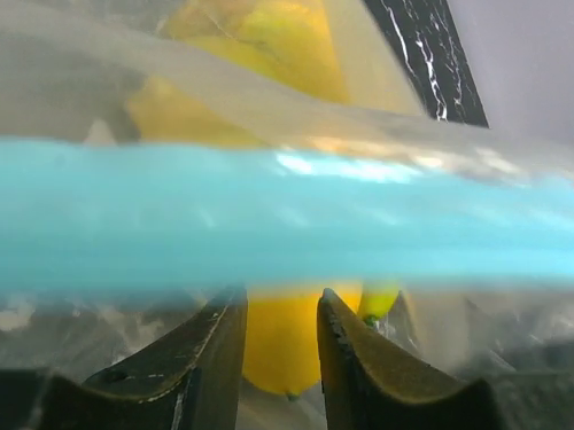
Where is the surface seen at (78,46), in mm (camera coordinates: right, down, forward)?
(-89, -72, 194)

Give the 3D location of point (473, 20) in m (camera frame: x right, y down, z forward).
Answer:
(0.226, -0.236, 0.556)

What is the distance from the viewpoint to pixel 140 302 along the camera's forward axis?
192 mm

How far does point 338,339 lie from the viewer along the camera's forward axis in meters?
0.096

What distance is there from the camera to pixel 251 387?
0.732 feet

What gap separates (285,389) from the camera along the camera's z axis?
183 mm

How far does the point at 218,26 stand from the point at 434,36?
0.313 metres

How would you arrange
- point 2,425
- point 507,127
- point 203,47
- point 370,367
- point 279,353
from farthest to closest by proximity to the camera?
point 507,127, point 203,47, point 279,353, point 370,367, point 2,425

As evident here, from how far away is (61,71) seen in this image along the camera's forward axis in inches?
7.36

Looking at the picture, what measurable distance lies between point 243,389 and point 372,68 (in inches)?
10.63

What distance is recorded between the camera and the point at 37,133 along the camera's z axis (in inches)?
6.90

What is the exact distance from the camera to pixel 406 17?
0.432m

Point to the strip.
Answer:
(270, 210)

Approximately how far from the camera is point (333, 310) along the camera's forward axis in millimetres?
117

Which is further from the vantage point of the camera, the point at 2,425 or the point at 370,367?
the point at 370,367

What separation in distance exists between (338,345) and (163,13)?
201 millimetres

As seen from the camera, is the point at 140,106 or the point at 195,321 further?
the point at 140,106

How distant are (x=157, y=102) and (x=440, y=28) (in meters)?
0.387
